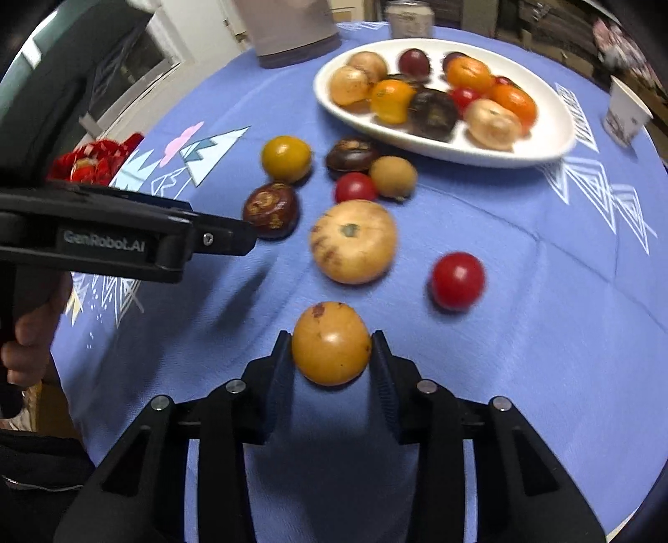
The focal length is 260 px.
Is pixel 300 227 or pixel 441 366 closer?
pixel 441 366

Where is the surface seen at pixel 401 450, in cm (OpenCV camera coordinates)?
(3.7, 8.9, 10.5)

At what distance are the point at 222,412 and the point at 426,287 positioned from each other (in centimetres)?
11.7

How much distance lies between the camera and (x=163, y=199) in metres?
0.141

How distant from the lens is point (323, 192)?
176 millimetres

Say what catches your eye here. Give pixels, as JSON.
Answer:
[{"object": "dark sleeve", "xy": [37, 472]}]

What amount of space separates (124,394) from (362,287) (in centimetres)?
22.3

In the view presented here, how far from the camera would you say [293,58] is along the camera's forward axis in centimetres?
30.1

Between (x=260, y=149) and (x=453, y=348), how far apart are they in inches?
8.95

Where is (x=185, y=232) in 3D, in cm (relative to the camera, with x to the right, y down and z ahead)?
(-4.6, -1.4, 7.1)

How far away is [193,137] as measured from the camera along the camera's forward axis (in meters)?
0.274

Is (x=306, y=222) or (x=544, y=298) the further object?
(x=306, y=222)

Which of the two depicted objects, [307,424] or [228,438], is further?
[307,424]

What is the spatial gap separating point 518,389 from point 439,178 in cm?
14.4

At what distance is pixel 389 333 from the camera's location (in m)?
0.131

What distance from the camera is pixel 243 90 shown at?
0.987 feet

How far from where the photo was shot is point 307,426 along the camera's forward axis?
0.396ft

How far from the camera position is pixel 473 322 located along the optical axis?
0.399ft
